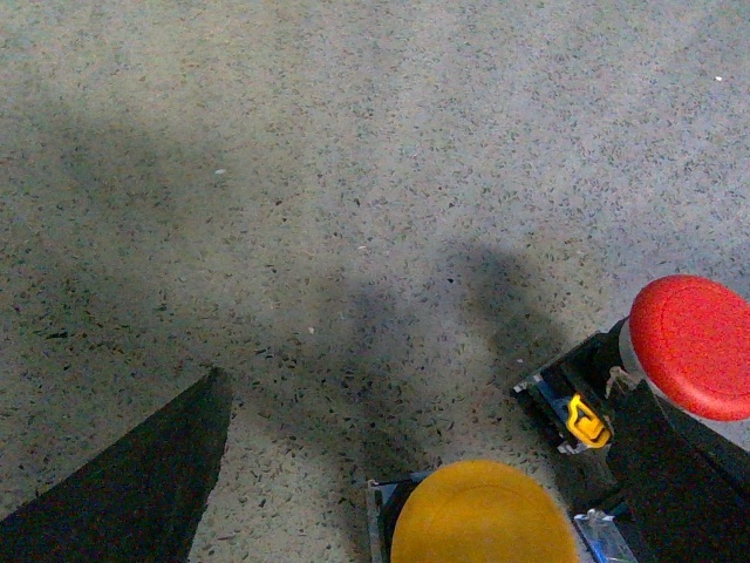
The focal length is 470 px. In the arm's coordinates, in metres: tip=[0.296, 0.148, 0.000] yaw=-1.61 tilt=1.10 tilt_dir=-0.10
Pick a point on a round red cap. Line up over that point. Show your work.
Round red cap: at (688, 323)
Where the gripper would land: (368, 462)
Offset right in the image ~ 0.070 m
Offset up in the image ~ 0.020 m
Image right, in the arm's axes = (cos(yaw), sin(yaw)) = (cos(-1.61), sin(-1.61)) = (-0.039, -0.999)
Image up, in the arm's axes = (-sin(yaw), cos(yaw)) = (0.999, -0.039)
Move = offset right * image right + offset up * image up = 0.070 * (-0.039, -0.999) + 0.020 * (0.999, -0.039) = (0.017, -0.071) m
New position = tip + move = (0.296, 0.148) + (0.017, -0.071) = (0.313, 0.077) m
Length of the move = sqrt(0.017**2 + (-0.071)**2) = 0.073 m
Lined up before moving (within 0.02 m)? 0.073 >= 0.02, so no
